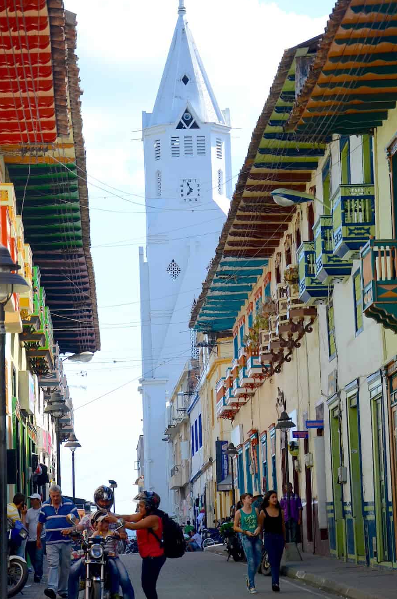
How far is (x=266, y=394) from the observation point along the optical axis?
143 feet

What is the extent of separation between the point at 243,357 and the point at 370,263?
22.3m

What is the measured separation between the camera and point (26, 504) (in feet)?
107

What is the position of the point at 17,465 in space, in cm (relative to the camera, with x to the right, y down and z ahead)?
(-412, 376, 3033)

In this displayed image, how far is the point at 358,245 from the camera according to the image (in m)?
24.2

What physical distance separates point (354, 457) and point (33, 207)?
8980 millimetres

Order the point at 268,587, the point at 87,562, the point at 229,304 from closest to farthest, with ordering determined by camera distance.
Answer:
1. the point at 87,562
2. the point at 268,587
3. the point at 229,304

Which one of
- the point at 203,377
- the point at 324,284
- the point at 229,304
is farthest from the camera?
the point at 203,377

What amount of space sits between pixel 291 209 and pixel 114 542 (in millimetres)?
18336

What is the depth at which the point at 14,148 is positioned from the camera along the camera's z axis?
2195 centimetres

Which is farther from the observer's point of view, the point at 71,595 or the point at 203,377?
the point at 203,377

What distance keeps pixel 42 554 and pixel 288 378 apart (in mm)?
13216

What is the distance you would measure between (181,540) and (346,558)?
40.0 feet

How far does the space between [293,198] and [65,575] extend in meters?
11.9

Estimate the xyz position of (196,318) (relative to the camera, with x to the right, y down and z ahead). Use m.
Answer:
(-0.06, 0.75, 52.64)

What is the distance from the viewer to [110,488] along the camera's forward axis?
17935 millimetres

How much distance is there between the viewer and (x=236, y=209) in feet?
108

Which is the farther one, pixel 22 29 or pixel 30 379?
pixel 30 379

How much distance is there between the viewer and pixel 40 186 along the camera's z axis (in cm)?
2848

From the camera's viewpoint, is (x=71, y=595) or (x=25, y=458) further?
(x=25, y=458)

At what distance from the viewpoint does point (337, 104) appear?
862 inches

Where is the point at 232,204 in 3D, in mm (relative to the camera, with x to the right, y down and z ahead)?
(840, -2320, 32803)

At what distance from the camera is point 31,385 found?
38.8 meters
